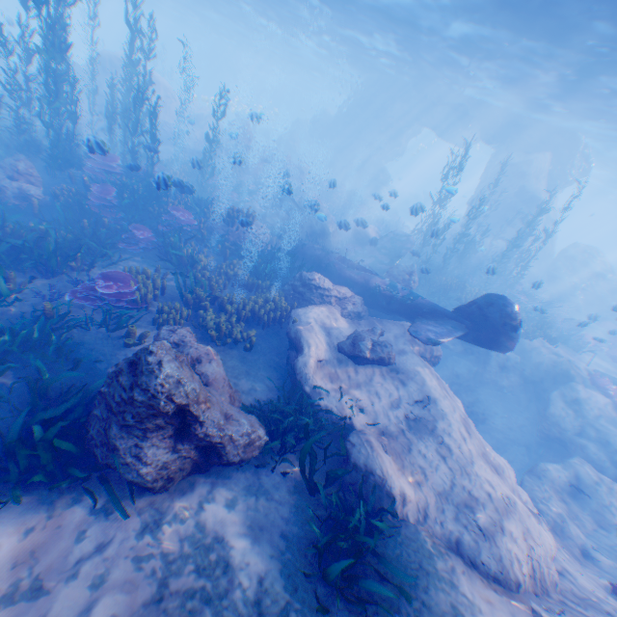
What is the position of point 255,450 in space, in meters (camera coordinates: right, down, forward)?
(-0.95, 2.57, 5.57)

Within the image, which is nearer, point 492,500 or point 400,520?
point 400,520

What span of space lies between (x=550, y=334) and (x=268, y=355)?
61.2 feet

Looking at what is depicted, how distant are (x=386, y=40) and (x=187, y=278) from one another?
23.4m

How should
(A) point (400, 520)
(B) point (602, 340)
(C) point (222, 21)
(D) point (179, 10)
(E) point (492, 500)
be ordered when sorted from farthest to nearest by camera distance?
(D) point (179, 10) → (C) point (222, 21) → (B) point (602, 340) → (E) point (492, 500) → (A) point (400, 520)

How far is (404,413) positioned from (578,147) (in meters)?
31.1

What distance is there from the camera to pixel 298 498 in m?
5.38

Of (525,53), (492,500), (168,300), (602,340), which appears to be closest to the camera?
(492,500)

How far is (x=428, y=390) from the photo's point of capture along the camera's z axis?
341 inches

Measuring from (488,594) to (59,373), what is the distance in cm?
803

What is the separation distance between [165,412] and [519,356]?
17.7 m

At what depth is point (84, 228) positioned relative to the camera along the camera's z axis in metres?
10.4

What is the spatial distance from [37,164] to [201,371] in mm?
14415

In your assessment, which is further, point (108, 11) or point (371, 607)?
point (108, 11)

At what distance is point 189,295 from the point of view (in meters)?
9.27

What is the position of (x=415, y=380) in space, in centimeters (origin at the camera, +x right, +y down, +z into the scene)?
(314, 210, 902)

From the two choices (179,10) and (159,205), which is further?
(179,10)

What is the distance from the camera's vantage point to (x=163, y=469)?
4.75 metres

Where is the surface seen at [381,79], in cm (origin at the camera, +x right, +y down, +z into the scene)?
(765, -2405, 3241)

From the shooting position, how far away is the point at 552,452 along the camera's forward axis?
43.5 feet

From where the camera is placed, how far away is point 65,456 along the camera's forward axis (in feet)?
16.4

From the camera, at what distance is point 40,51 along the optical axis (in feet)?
32.8

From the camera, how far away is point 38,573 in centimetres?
374
